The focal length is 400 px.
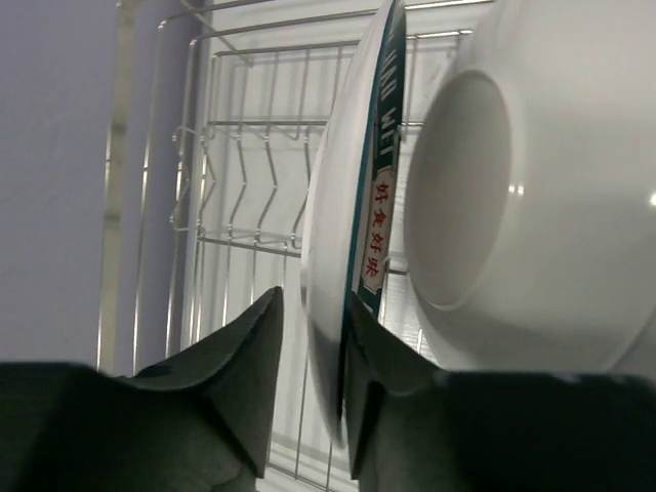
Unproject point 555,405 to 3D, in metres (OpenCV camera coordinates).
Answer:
(0.018, 0.013, 0.032)

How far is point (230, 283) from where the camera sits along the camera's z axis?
40.0 centimetres

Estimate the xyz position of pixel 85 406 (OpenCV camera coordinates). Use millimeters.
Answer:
(-21, 14, 35)

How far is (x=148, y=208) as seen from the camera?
38.7 centimetres

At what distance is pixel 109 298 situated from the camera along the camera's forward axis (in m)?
0.317

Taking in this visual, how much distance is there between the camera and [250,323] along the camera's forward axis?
4.11 inches

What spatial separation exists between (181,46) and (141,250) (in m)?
0.205

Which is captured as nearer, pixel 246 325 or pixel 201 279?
pixel 246 325

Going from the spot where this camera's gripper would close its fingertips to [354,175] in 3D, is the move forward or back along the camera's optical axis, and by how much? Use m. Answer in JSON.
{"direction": "back", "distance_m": 0.034}

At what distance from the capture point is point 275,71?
36.7 centimetres

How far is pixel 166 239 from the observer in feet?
1.332

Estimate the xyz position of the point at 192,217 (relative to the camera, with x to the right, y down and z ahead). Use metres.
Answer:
(-0.139, -0.032, 0.414)

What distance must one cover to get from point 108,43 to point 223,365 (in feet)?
1.280

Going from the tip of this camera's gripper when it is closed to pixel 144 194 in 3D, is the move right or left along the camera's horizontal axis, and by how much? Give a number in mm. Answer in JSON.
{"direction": "left", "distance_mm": 160}

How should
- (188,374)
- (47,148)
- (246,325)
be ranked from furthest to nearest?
(47,148) > (246,325) > (188,374)

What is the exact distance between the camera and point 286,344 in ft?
1.209

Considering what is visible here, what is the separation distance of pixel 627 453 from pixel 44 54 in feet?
1.358

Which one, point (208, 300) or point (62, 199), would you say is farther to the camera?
point (208, 300)

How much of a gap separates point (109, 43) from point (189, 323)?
0.274 meters

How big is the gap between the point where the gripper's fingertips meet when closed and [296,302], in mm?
216

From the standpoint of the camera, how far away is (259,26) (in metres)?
0.368

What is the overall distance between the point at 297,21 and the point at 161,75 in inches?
5.53

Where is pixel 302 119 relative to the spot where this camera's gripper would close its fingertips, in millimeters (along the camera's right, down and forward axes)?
(-15, -133, 208)

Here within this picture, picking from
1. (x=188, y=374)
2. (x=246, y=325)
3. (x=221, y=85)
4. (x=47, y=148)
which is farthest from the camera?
(x=221, y=85)

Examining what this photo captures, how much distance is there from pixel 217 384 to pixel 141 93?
367 mm

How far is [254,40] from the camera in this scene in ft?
1.237

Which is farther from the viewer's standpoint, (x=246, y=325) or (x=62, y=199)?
(x=62, y=199)
